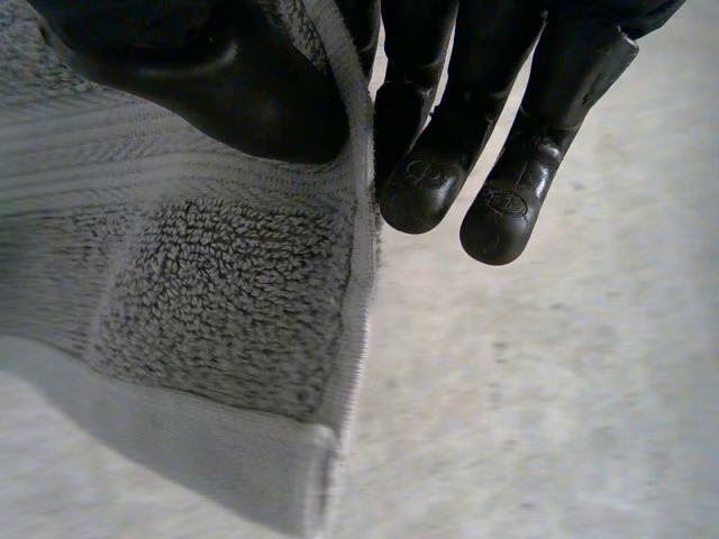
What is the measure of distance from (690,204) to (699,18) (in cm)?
23.4

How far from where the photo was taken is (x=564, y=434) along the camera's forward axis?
513 mm

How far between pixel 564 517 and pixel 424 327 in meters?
0.272

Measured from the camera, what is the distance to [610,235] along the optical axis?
53.6cm

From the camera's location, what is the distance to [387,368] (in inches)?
20.06

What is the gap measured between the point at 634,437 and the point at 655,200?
287 mm

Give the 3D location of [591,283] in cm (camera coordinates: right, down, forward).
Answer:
(28.4, 2.1, 53.0)

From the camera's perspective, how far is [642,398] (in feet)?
1.708

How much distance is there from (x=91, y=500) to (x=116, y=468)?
3.7 cm

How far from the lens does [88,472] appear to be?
0.466m

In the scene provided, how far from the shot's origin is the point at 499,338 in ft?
1.703

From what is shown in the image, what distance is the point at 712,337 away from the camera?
52.9 centimetres

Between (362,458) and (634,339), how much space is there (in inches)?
13.86

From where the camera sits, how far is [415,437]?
0.504m

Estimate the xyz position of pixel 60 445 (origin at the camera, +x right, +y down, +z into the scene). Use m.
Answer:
(-0.309, 0.188, 0.459)

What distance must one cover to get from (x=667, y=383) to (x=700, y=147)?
294mm

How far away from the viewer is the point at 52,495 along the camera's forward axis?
1.489ft

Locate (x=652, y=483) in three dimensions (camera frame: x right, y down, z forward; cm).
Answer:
(34.6, 25.4, 51.2)
